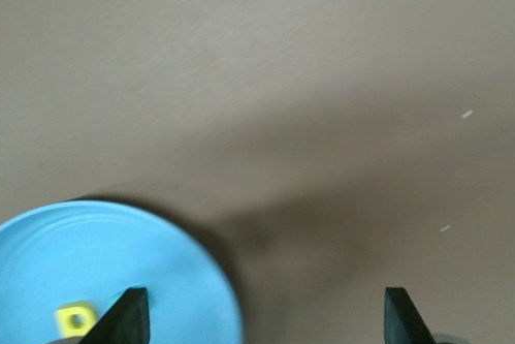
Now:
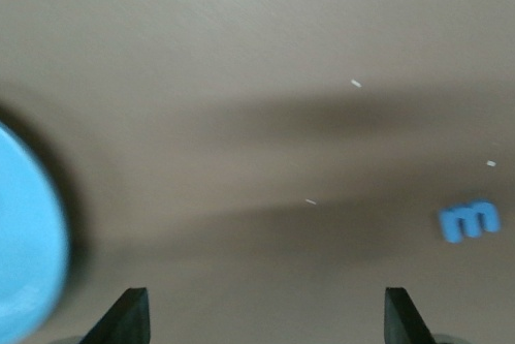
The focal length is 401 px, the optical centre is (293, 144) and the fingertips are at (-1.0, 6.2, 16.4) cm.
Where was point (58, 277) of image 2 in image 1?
[237, 334]
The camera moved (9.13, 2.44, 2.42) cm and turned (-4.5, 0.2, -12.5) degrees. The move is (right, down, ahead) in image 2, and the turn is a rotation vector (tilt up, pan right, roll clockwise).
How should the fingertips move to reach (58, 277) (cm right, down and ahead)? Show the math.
In image 1: (237, 334)
Lens distortion: small
Corrected for the turn = (237, 334) rotated by (4.5, -0.2, 12.5) degrees = (202, 281)
Parallax in x = 202 − 58 = 144 px
Pixels from centre = 202 − 293 = -91 px
Depth = (focal length × move right − pixels from centre × move ahead) / parallax = (401 × 9.13 − (-91) × 2.42) / 144 = (3661.13 − (-220.22)) / 144 = 3881.35 / 144 = 27.0 cm
Right of the camera ≈ -16.0 cm
Down from the camera ≈ 9.0 cm
From the fingertips = (right, down, depth) − fingertips = (-16.0, 9.0, 27.0) − (-1.0, 6.2, 16.4) = (-15.0, 2.8, 10.6) cm
Is that point where the fingertips would close? no
